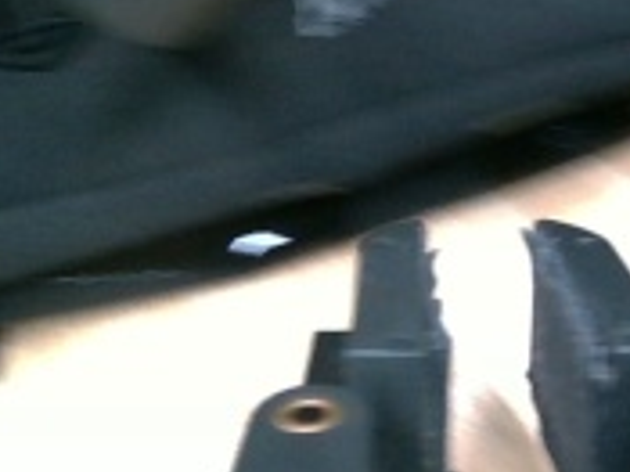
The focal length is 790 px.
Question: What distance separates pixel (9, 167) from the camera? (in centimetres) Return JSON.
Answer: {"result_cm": 15.6}

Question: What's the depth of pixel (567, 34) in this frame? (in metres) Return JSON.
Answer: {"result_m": 0.149}

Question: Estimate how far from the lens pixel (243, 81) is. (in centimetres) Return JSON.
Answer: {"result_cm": 15.4}

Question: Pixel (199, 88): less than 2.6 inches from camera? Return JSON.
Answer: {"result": false}

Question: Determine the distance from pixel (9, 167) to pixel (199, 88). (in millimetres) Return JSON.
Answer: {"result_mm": 39}

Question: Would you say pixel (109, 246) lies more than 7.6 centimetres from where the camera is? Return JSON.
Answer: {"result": true}

